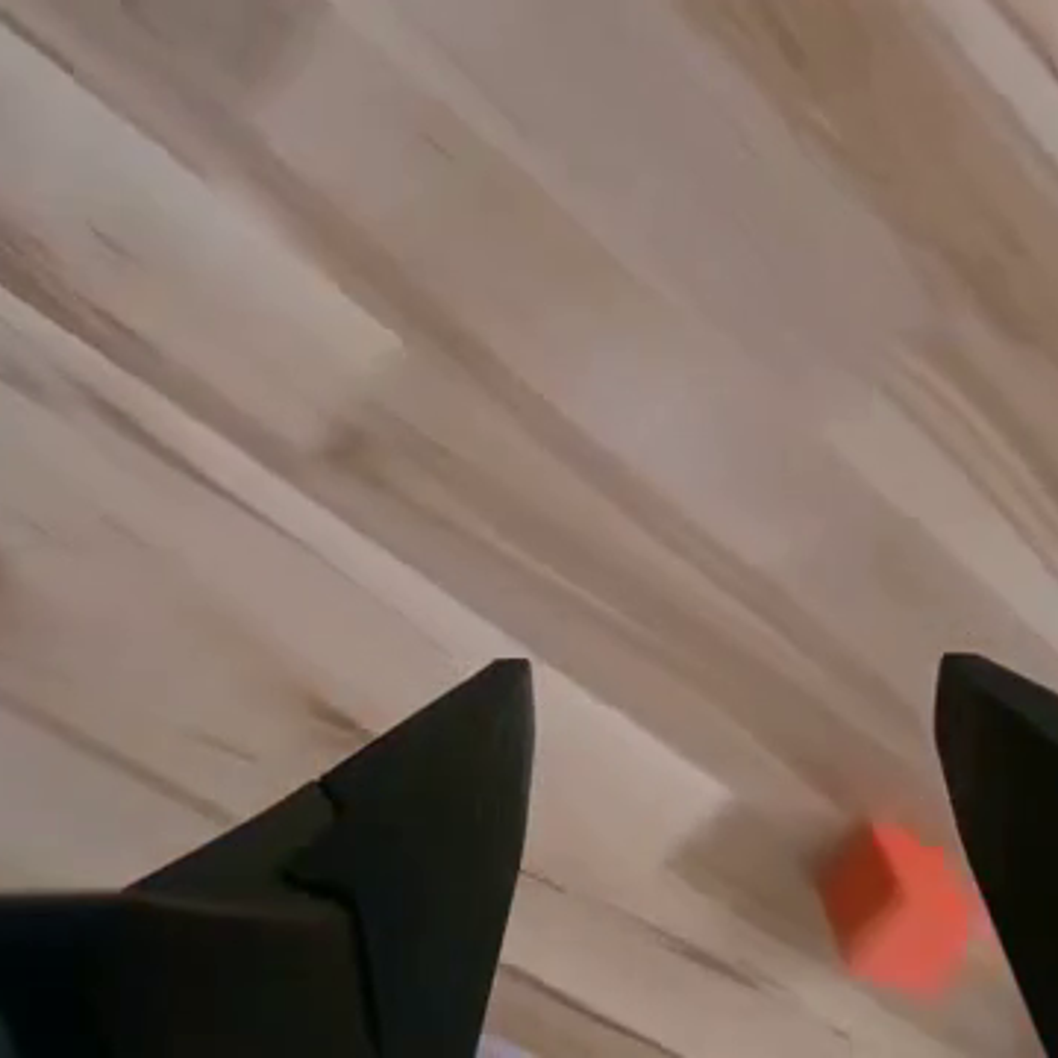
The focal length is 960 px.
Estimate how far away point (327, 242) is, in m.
0.200
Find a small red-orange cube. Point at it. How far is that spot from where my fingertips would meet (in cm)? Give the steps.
Where the fingertips would meet: pixel (750, 694), depth ≈ 10.9 cm
Small red-orange cube: pixel (900, 900), depth ≈ 25.0 cm
Forward = object depth - fingertip depth = 25.0 - 10.9 = 14.1 cm
Right of the fingertips ≈ 5.3 cm
Down from the fingertips ≈ 7.9 cm
Total distance = √(forward² + right² + down²) = √(14.1² + 5.3² + 7.9²) = 17.0 cm
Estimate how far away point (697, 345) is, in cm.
21.6
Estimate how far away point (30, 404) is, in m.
0.208
